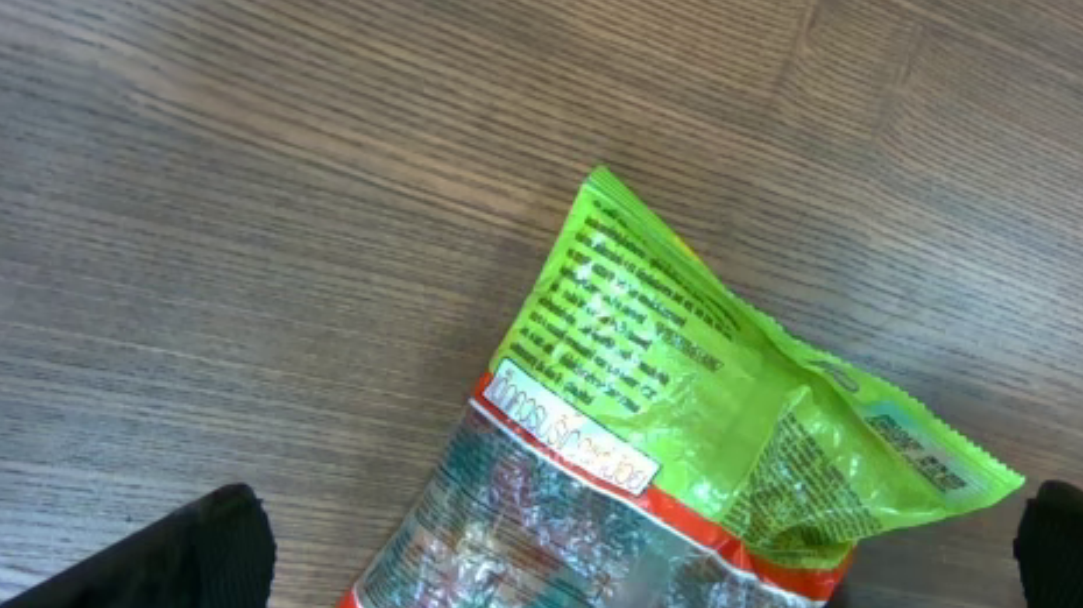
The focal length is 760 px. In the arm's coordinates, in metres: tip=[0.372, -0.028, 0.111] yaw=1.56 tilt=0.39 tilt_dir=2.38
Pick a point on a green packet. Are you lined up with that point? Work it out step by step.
Green packet: pixel (681, 457)
Going straight down, the gripper lands at: (535, 315)
Gap right in the picture ≈ 0.032 m
Gap up in the picture ≈ -0.033 m
Picture right, in the arm's axes = (cos(yaw), sin(yaw)) = (cos(1.56), sin(1.56)) = (0.011, 1.000)
Picture up, in the arm's axes = (-sin(yaw), cos(yaw)) = (-1.000, 0.011)
Move = gap right × picture right + gap up × picture up = 0.032 × (0.011, 1.000) + (-0.033) × (-1.000, 0.011) = (0.033, 0.032) m
Target = tip + move = (0.372, -0.028) + (0.033, 0.032) = (0.405, 0.004) m
Distance to move = √(0.033² + 0.032²) = 0.046 m
Lined up (within 0.02 m)? 0.046 ≥ 0.02, so no
